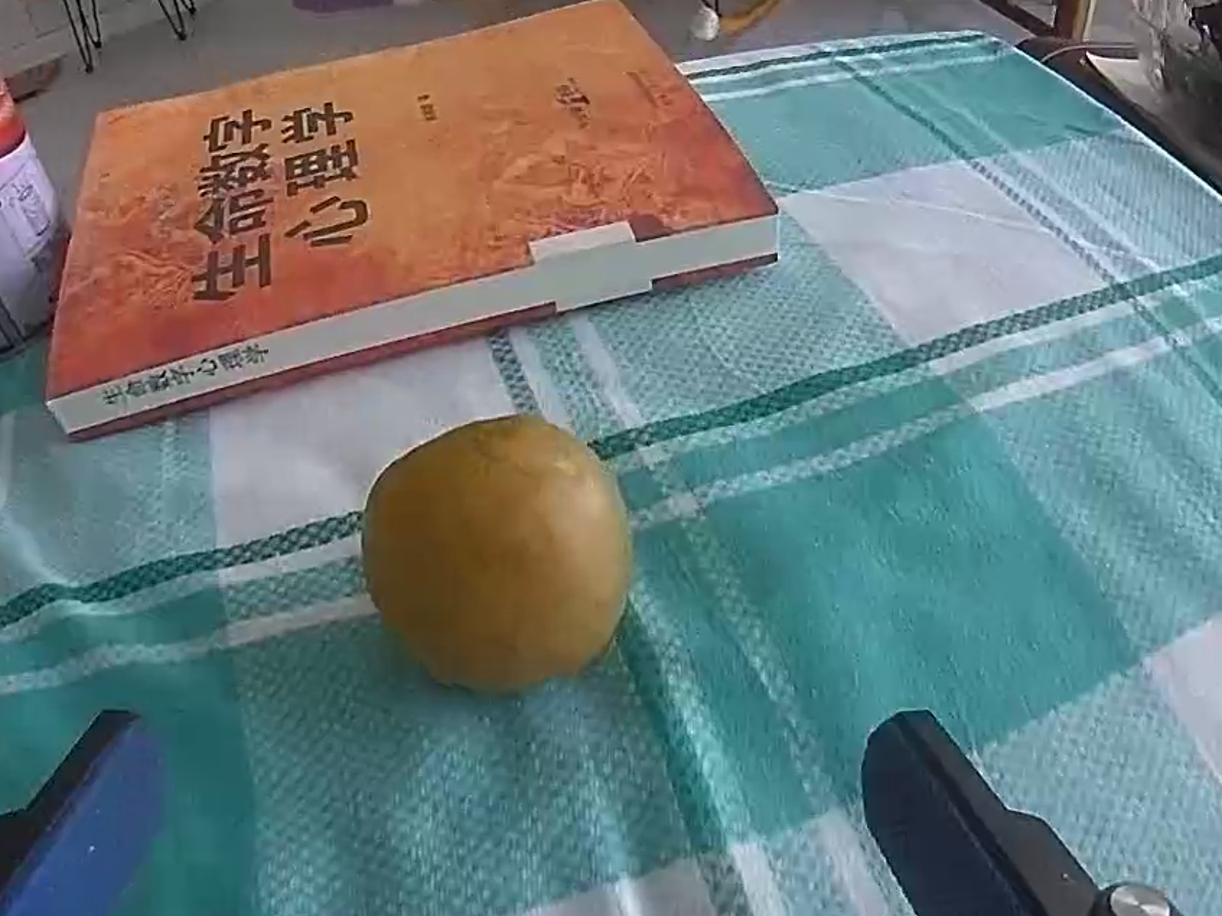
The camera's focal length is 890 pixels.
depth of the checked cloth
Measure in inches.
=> 7.0 inches.
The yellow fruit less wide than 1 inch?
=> no
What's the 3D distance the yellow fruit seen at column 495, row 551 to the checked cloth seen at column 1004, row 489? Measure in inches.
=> Straight line: 4.6 inches.
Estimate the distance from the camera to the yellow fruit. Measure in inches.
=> Looks like 5.6 inches.
